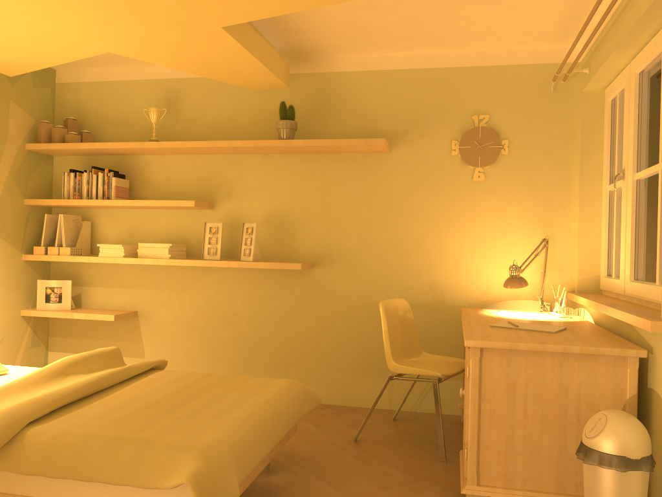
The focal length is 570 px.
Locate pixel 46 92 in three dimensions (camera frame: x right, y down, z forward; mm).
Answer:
(-2151, -1177, 4339)

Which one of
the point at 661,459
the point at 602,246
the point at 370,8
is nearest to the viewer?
the point at 661,459

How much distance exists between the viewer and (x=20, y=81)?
4.08m

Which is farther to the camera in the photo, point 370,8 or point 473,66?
point 473,66

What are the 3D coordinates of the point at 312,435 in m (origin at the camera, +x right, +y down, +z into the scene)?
(-0.11, 1.07, 3.29)

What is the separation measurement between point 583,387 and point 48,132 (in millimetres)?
3862

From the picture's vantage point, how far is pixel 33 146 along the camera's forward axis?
4123mm

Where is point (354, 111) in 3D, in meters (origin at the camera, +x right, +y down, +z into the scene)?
(0.16, -0.94, 3.94)

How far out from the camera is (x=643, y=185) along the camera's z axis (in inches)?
112

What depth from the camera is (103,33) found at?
296 centimetres

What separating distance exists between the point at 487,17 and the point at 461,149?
85 cm

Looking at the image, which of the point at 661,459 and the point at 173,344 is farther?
the point at 173,344

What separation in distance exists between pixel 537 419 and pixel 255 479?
50.5 inches

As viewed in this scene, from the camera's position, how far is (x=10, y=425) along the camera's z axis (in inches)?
75.5

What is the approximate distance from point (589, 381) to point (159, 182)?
319 cm

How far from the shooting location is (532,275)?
3.69 meters

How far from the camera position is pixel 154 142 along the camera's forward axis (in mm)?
3924

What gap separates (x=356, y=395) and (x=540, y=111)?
2.23 m

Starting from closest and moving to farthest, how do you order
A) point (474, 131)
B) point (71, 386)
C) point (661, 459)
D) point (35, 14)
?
1. point (661, 459)
2. point (71, 386)
3. point (35, 14)
4. point (474, 131)

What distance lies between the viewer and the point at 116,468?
1825 millimetres

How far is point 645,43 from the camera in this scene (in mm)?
2755

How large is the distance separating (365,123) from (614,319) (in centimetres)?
202

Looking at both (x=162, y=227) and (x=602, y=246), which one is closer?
(x=602, y=246)
